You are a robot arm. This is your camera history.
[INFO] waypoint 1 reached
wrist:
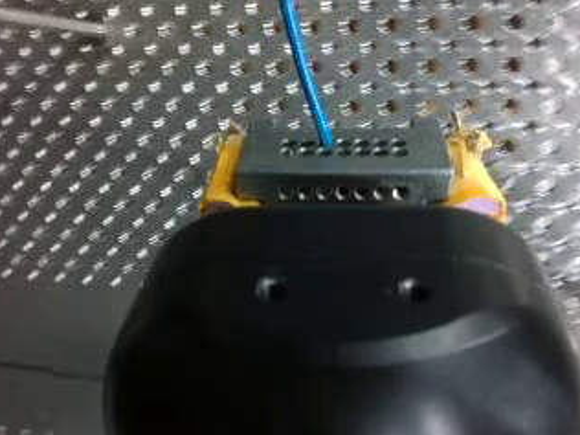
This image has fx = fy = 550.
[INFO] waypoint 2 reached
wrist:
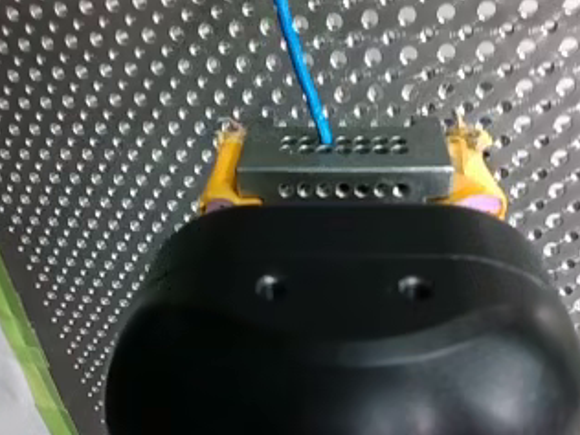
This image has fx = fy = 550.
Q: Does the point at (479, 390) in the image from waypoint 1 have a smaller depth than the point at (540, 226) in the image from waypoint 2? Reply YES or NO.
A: YES
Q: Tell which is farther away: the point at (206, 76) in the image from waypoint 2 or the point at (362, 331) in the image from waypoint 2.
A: point at (206, 76) in the image from waypoint 2
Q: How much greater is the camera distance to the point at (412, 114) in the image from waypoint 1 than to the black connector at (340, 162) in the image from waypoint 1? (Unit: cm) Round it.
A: 16
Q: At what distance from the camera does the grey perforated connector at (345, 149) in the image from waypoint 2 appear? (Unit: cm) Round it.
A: 12
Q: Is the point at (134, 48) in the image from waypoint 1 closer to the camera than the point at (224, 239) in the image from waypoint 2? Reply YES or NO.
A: NO
